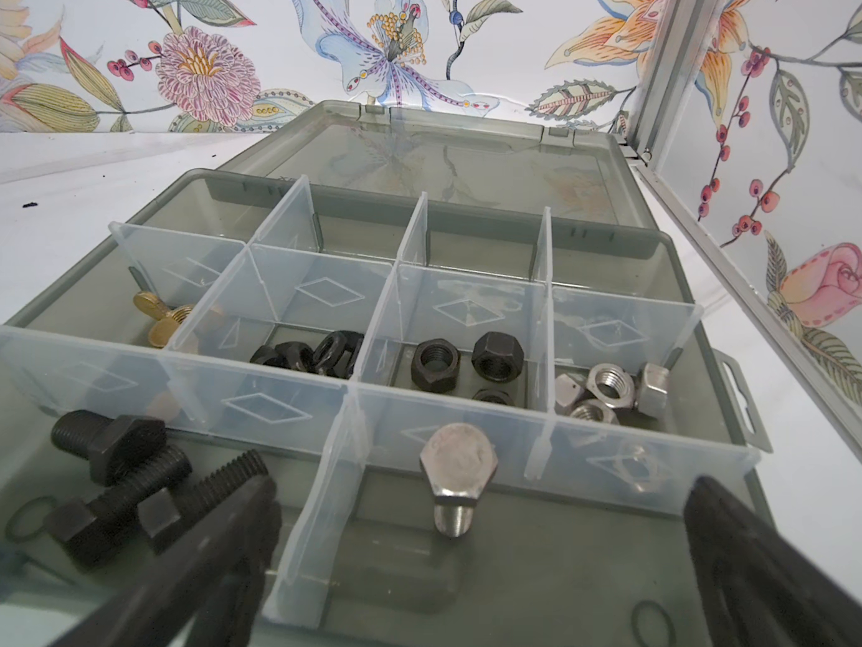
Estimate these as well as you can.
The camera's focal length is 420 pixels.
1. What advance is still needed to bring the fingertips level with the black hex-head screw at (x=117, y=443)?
5.5 centimeters.
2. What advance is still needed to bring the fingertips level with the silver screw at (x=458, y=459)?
3.8 centimeters.
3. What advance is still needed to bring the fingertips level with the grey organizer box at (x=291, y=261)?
12.0 centimeters.
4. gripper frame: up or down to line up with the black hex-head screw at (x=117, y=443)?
Down.
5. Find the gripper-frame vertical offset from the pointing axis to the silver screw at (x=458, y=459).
Down: 3.1 centimeters.
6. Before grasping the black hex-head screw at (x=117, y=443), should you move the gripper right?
No.
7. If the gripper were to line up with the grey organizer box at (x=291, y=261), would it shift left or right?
Left.
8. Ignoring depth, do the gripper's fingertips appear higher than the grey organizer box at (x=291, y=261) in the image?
No.
